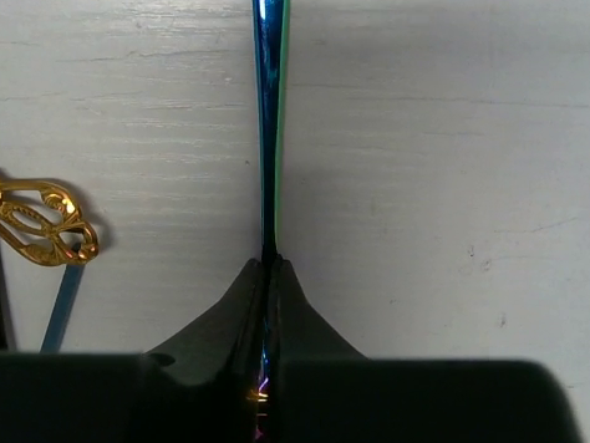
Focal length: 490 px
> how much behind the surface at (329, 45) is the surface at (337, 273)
Around 0.026 m
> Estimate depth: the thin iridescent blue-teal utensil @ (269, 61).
Around 0.125 m
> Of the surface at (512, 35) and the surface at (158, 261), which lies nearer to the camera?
The surface at (512, 35)
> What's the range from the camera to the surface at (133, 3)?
Around 0.119 m
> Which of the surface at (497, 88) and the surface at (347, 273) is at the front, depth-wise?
The surface at (497, 88)
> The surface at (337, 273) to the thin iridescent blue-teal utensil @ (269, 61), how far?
Around 0.065 m
